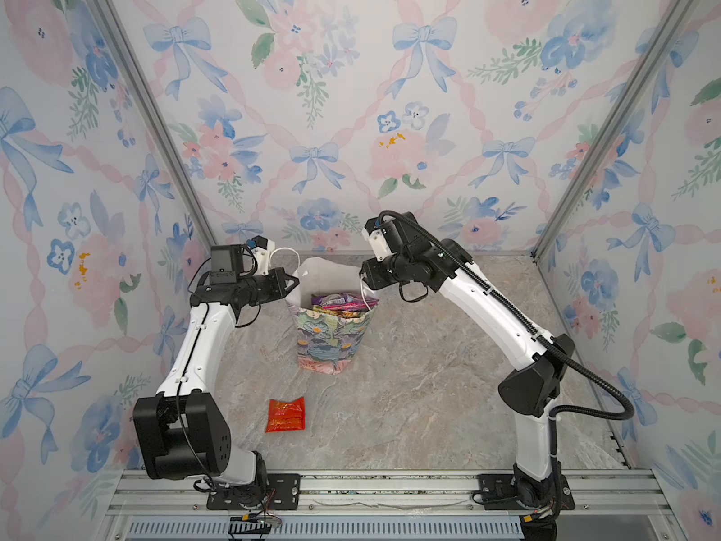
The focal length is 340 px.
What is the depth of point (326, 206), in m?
1.125
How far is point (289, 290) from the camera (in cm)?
78.5
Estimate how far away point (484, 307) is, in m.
0.525
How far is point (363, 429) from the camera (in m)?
0.844
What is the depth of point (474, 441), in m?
0.827
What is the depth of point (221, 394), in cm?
90.1
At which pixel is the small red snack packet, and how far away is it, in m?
(282, 416), 0.847 m
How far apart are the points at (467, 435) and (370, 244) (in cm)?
53.3
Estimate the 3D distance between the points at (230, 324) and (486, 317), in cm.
42.4
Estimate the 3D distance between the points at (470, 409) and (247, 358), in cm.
63.1
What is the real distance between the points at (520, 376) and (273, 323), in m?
0.740
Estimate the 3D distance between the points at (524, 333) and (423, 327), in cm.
53.0
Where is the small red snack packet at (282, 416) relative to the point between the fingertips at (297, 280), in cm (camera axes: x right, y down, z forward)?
-4.2, 34.1, 2.0
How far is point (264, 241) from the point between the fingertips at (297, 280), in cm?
12.7
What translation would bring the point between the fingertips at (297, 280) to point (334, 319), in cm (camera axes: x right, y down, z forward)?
9.6, 9.0, -6.9
